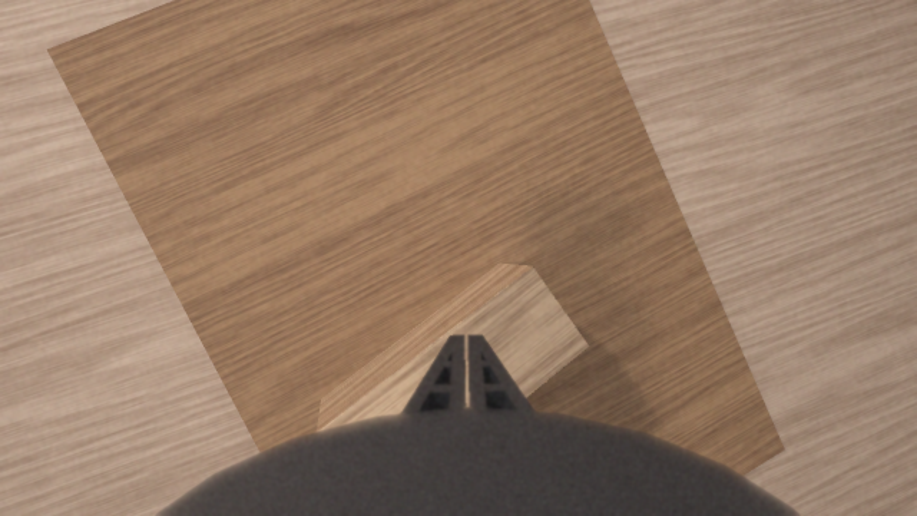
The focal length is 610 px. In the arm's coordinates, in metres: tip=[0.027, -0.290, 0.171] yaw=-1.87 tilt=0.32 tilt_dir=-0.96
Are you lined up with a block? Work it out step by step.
Block: pixel (477, 308)
Where the gripper would land: (401, 298)
Offset right in the image: about 0.028 m
Offset up in the image: about -0.001 m
Image right, in the arm's axes = (cos(yaw), sin(yaw)) = (cos(-1.87), sin(-1.87)) = (-0.295, -0.956)
Image up, in the arm's axes = (-sin(yaw), cos(yaw)) = (0.956, -0.295)
Move = offset right * image right + offset up * image up = 0.028 * (-0.295, -0.956) + (-0.001) * (0.956, -0.295) = (-0.009, -0.026) m
Target = tip + move = (0.027, -0.290) + (-0.009, -0.026) = (0.018, -0.316) m
Distance to move = sqrt((-0.009)^2 + (-0.026)^2) = 0.028 m
Lined up (within 0.02 m)? 0.028 >= 0.02, so no
